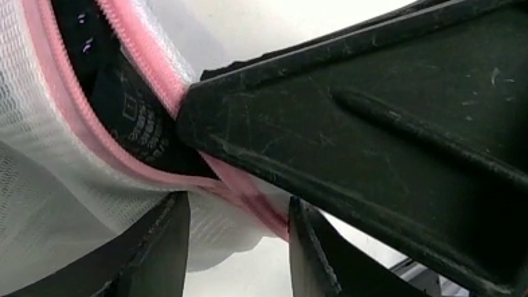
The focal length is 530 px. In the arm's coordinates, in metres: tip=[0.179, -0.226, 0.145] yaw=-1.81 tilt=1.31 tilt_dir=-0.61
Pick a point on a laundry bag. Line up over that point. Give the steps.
Laundry bag: pixel (16, 58)
Going straight down, the gripper lands at: (237, 204)
Error right in the picture ≈ -0.065 m
Error up in the picture ≈ 0.023 m
Picture right, in the arm's axes = (cos(yaw), sin(yaw)) = (cos(-1.81), sin(-1.81)) = (-0.237, -0.972)
Picture up, in the arm's axes = (-sin(yaw), cos(yaw)) = (0.972, -0.237)
Move = error right * picture right + error up * picture up = -0.065 * (-0.237, -0.972) + 0.023 * (0.972, -0.237) = (0.038, 0.058) m
Goal = tip + move = (0.179, -0.226) + (0.038, 0.058) = (0.217, -0.168) m
Length of the move = sqrt(0.038^2 + 0.058^2) = 0.069 m
Already lined up (within 0.02 m)? 0.069 >= 0.02, so no
